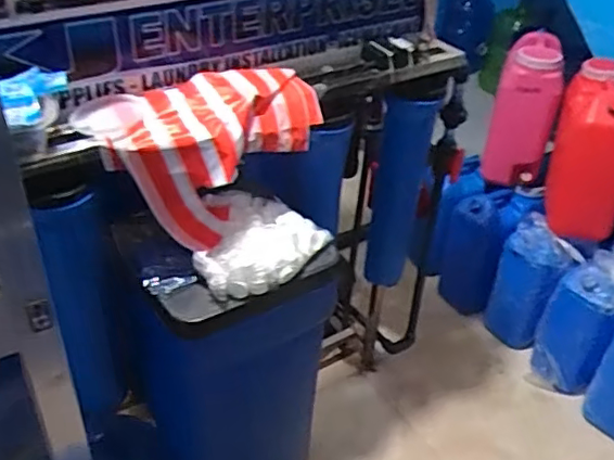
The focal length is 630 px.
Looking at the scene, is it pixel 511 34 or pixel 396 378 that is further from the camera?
pixel 511 34

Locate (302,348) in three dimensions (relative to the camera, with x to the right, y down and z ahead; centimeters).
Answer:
(-0.9, 22.3, 119.0)

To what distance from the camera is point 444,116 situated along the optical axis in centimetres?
139.1

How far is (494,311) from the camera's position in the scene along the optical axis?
1.959 meters

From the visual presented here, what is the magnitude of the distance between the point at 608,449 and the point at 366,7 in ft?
4.263

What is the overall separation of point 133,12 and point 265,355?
65.0cm

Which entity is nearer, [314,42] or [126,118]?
[126,118]

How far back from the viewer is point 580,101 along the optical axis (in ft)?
5.801

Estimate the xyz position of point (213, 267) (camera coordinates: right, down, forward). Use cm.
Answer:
(-14.9, 6.0, 100.7)

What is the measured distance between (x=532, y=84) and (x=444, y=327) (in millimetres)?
797

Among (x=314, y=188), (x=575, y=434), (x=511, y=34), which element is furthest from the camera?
(x=511, y=34)

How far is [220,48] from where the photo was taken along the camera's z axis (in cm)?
106.4

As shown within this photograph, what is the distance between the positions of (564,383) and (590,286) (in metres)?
0.334

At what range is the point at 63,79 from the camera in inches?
34.13

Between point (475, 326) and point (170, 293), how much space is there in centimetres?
126.8

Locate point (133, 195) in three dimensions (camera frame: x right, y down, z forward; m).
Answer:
(-0.266, -0.053, 0.973)

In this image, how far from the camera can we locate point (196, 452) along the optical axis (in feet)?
4.581

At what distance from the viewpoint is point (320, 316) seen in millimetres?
1151

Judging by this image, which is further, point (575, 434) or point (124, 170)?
point (575, 434)

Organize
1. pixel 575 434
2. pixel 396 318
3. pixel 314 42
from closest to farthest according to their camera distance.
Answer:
pixel 314 42, pixel 575 434, pixel 396 318

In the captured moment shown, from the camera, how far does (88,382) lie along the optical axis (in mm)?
1317

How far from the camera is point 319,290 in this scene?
1.106 meters

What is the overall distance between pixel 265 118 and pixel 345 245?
4.273 feet
